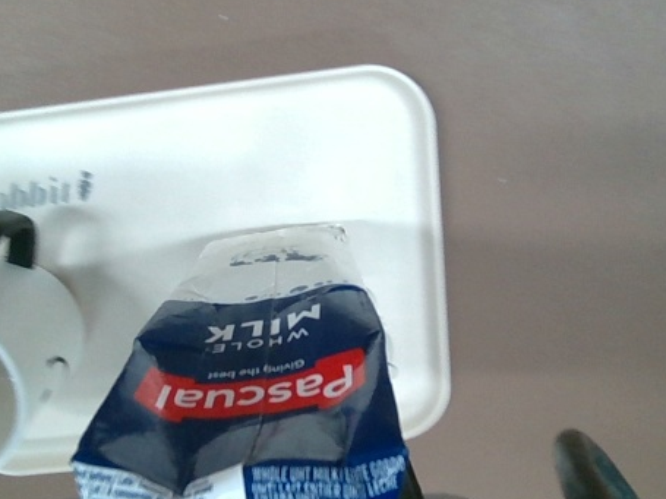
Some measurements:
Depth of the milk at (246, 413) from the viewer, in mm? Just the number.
118
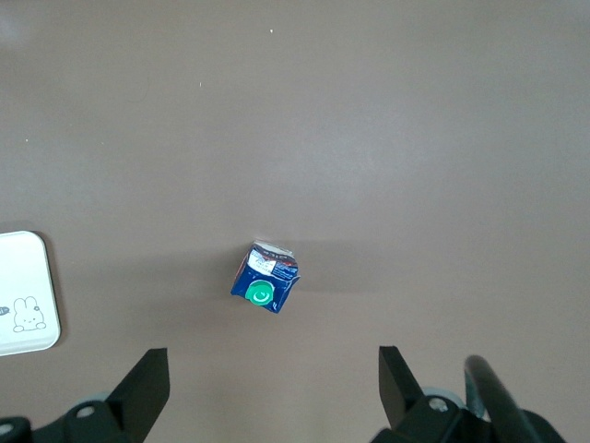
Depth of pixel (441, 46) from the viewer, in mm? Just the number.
631
